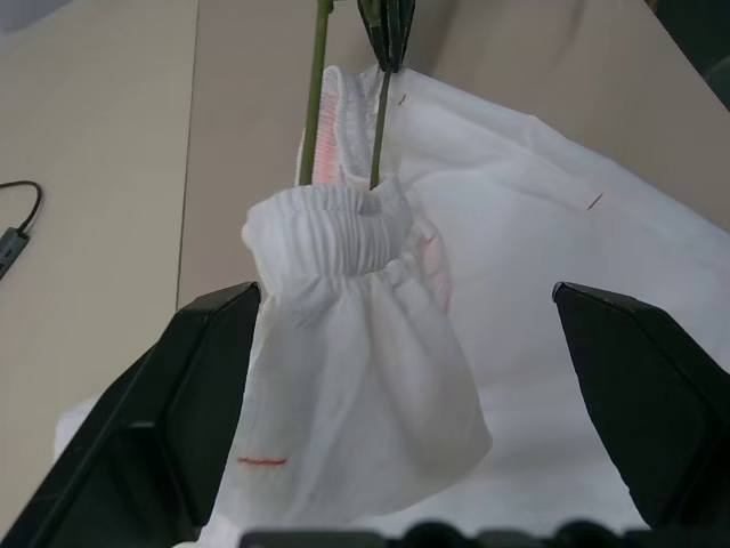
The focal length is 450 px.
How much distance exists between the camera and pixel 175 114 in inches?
17.64

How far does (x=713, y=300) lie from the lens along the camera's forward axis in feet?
0.66

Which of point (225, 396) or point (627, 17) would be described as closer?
point (225, 396)

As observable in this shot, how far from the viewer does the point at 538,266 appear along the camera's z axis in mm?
241

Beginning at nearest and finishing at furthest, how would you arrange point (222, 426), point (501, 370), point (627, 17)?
point (222, 426), point (501, 370), point (627, 17)

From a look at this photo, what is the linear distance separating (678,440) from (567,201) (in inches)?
8.20

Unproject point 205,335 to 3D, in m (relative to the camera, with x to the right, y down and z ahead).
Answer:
(-0.025, 0.009, 0.071)

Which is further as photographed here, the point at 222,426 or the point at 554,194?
the point at 554,194

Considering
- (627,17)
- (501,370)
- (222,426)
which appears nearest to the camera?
(222,426)

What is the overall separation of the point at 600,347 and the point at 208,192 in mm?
354

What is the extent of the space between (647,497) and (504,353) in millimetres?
156

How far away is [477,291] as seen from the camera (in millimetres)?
248

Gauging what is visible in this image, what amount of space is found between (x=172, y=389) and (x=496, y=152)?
261 millimetres

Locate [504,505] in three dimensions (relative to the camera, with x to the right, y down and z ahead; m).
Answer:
(0.059, 0.097, 0.189)

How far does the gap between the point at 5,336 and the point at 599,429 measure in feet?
1.62

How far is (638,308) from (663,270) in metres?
0.17

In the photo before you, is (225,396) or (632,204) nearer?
(225,396)

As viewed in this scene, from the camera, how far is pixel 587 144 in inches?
10.46

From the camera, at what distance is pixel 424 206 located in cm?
28.0

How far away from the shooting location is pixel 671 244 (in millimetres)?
221

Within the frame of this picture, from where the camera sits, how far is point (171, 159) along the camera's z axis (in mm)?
418

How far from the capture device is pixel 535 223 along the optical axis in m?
0.25

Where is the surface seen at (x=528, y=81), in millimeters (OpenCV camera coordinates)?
(110, -132, 301)
